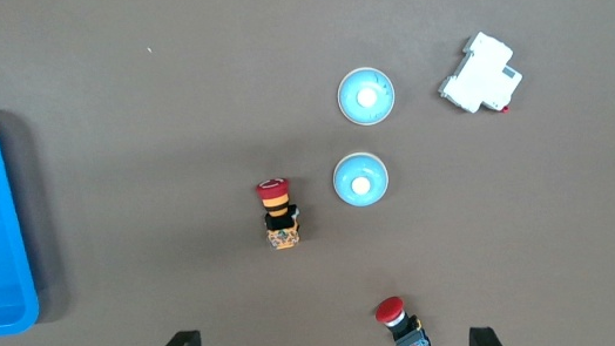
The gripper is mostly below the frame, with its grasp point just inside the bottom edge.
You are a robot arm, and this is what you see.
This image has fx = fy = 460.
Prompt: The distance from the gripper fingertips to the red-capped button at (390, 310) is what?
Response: Distance is 16 inches.

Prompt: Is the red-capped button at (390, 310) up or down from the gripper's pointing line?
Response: The gripper should go down.

